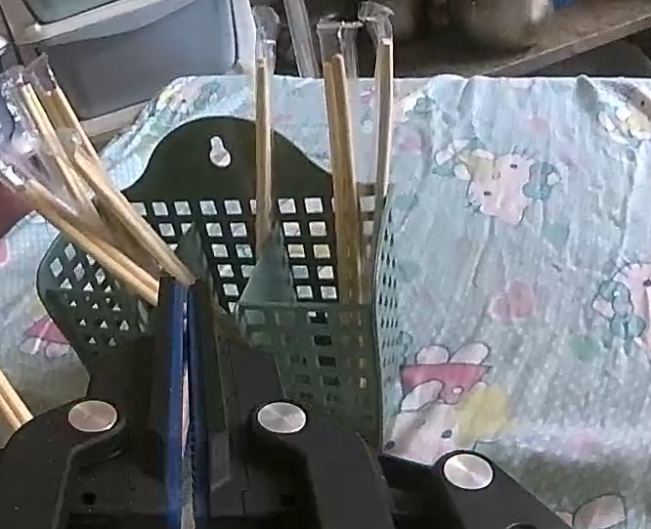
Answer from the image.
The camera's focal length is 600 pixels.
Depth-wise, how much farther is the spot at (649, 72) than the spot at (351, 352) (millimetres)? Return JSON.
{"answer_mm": 865}

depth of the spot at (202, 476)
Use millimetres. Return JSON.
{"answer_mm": 77}

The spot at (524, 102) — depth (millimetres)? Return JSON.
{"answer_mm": 566}

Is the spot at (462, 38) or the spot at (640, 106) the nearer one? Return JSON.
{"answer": "spot at (640, 106)"}

